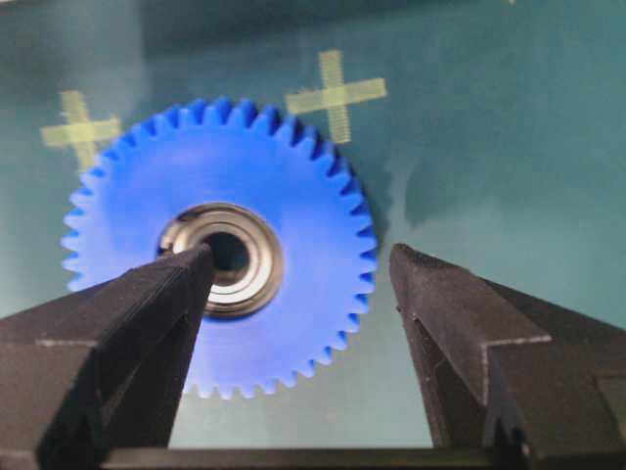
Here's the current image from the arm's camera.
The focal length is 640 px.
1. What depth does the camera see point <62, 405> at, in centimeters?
roughly 7.7 centimeters
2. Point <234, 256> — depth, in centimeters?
roughly 17.8 centimeters
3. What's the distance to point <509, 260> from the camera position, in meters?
roughly 0.188 meters
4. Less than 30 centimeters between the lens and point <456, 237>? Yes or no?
yes
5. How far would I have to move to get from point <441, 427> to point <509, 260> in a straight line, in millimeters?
roughly 82 millimeters
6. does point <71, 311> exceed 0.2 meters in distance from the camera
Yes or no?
no
